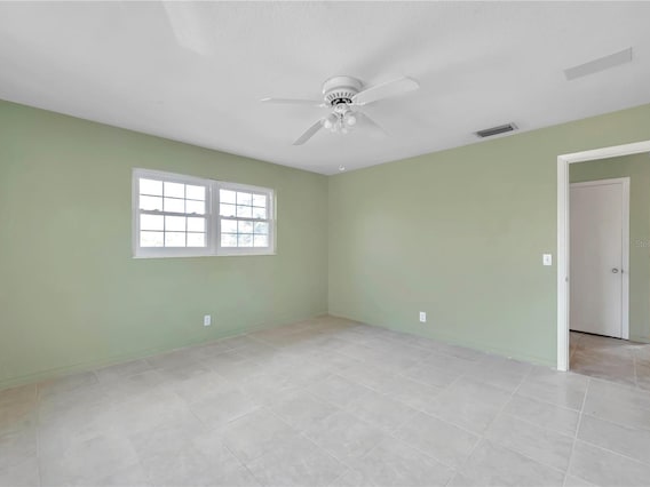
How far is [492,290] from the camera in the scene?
12.2 feet

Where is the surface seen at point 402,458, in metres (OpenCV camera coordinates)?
(0.45, 1.28, 1.86)

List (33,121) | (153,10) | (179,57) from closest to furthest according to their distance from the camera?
(153,10) → (179,57) → (33,121)

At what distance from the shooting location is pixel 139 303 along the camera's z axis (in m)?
3.29

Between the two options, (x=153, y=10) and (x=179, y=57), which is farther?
(x=179, y=57)

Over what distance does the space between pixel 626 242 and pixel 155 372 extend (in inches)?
234

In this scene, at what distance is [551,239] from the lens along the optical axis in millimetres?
3324

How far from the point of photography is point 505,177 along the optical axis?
3618 millimetres

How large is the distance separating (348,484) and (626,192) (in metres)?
5.03

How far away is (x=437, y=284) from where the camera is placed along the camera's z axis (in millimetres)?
4187

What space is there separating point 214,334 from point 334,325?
182 centimetres

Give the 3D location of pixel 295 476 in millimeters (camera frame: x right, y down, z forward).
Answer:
(-166, 1283, 1699)

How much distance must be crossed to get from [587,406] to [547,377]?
53cm

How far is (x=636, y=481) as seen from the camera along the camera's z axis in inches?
68.3

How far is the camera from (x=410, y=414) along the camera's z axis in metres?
2.35

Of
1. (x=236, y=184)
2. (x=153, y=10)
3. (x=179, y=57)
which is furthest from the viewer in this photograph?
(x=236, y=184)

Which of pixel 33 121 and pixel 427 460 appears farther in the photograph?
pixel 33 121

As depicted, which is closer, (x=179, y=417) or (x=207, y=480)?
(x=207, y=480)

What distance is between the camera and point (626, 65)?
7.25 feet

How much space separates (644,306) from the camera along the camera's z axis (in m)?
4.18

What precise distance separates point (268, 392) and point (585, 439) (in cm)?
224

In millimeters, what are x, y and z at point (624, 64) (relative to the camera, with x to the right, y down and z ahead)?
(2011, -1209, 2193)

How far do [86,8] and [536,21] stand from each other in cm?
241
